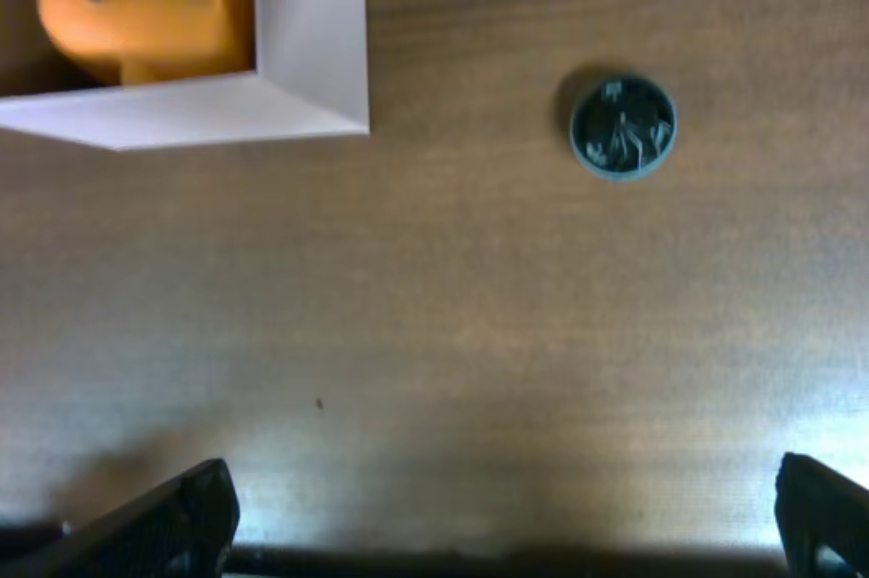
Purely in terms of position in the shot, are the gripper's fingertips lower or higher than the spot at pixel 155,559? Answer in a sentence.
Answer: The gripper's fingertips are higher in the shot.
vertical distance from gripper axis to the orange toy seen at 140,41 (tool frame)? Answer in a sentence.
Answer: In the end effector frame, the vertical misalignment between the approach axis and the orange toy seen at 140,41 is 7.7 centimeters up.
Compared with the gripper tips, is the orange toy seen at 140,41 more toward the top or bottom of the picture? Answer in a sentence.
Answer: The orange toy seen at 140,41 is closer to the top edge than the gripper tips.
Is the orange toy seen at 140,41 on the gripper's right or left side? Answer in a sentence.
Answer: To reach the orange toy seen at 140,41, the hand has to go left.
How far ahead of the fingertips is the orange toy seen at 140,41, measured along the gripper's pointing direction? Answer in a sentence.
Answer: For the fingertips to be even with the orange toy seen at 140,41, the arm must advance 22.7 centimeters.
